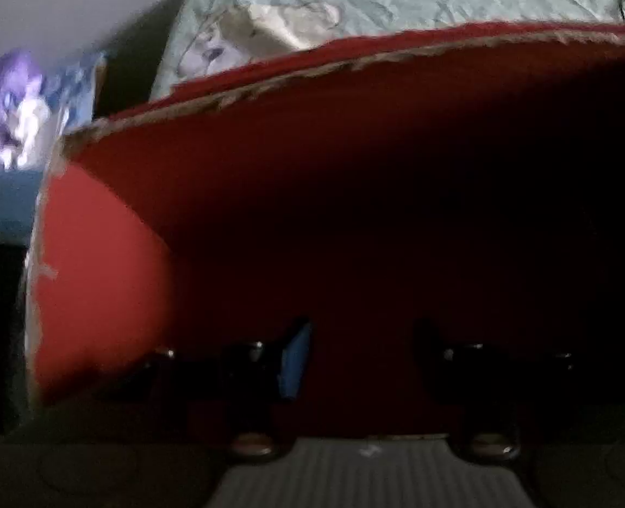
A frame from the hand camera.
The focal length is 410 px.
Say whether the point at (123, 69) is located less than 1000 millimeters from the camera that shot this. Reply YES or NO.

YES.

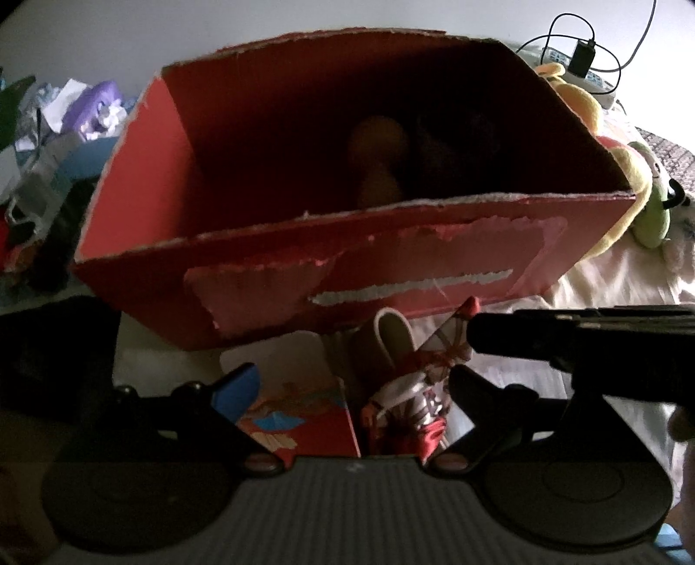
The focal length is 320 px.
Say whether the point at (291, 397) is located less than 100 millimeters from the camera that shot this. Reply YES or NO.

NO.

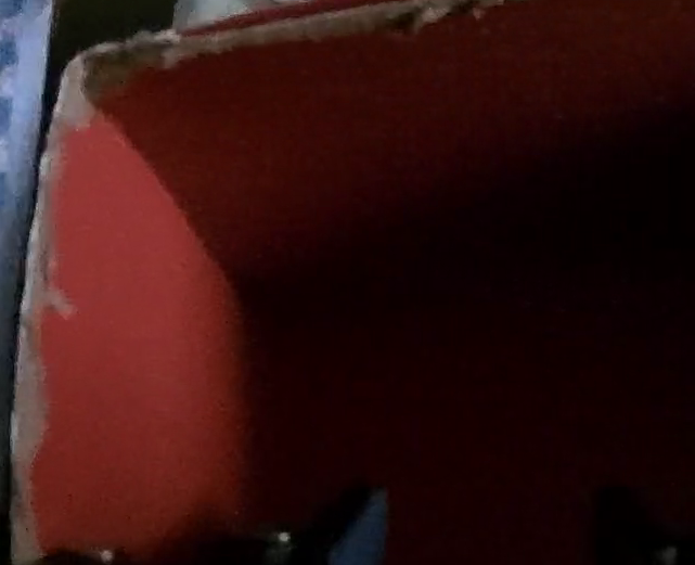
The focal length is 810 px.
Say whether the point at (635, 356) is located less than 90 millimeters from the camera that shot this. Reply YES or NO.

NO.

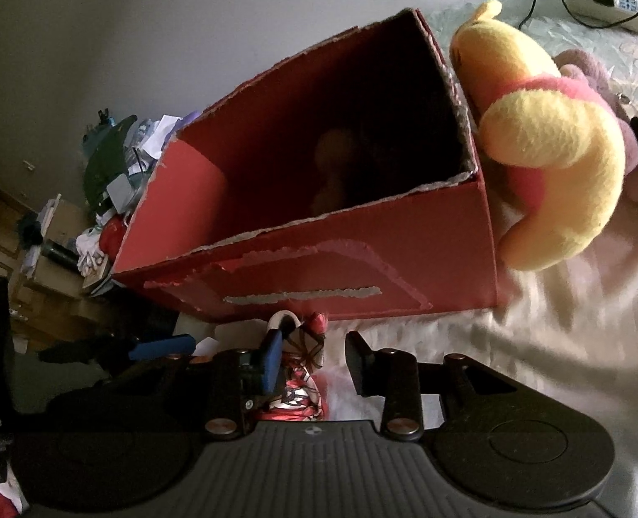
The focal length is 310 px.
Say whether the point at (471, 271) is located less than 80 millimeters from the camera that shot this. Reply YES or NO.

NO.

